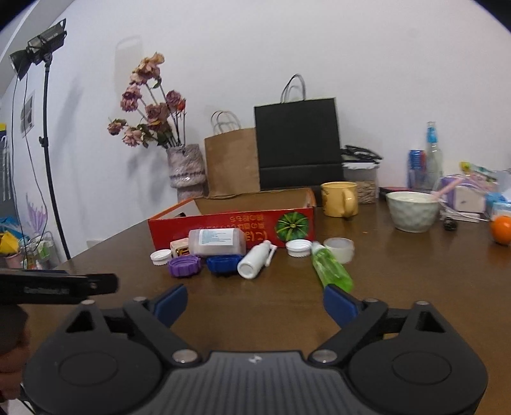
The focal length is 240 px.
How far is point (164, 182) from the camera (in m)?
0.956
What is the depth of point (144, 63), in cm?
48.9
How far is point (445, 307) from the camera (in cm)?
19.3
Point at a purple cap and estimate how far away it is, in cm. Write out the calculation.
Pixel: (187, 265)
Edges: (168, 269), (201, 263)
Apparent span = √((201 - 168)² + (269 - 263)²) = 34 px
Actual span ≈ 5.2 cm
Distance = focal length · actual span / apparent span = 240 · 5.2 / 34 = 36.7 cm
